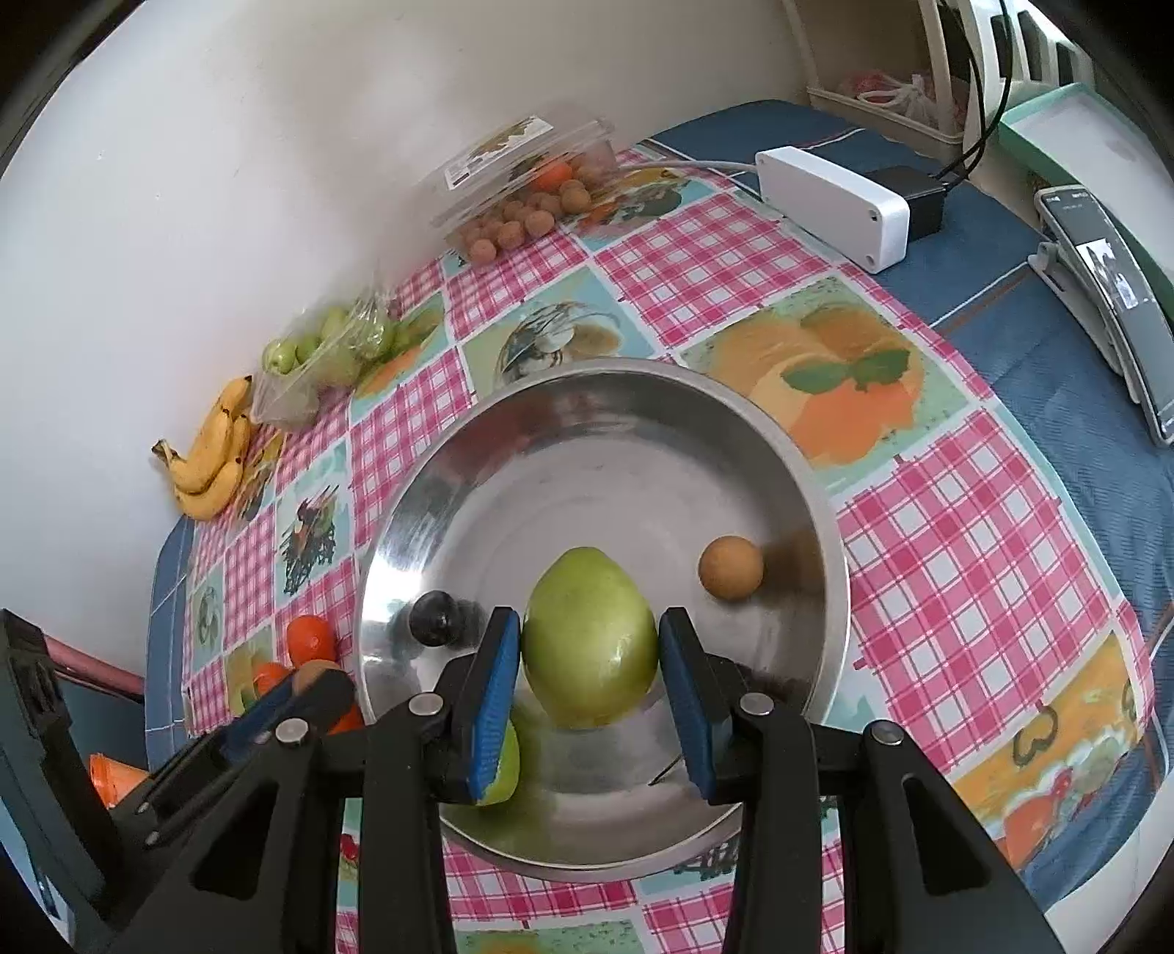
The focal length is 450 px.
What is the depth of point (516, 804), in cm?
16.7
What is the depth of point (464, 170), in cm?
30.9
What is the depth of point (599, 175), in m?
0.313
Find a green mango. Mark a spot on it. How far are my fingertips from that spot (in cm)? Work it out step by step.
Where the fingertips would meet: pixel (588, 628), depth: about 12.9 cm
Green mango: pixel (588, 630), depth: about 11.0 cm
Forward = object depth - fingertip depth = 11.0 - 12.9 = -1.9 cm
Right of the fingertips: about 0.0 cm
Down from the fingertips: about -0.5 cm
Distance = sqrt(forward^2 + right^2 + down^2) = sqrt((-1.9)^2 + 0.0^2 + (-0.5)^2) = 2.0 cm
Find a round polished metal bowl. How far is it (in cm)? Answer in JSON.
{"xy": [642, 461], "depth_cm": 21.6}
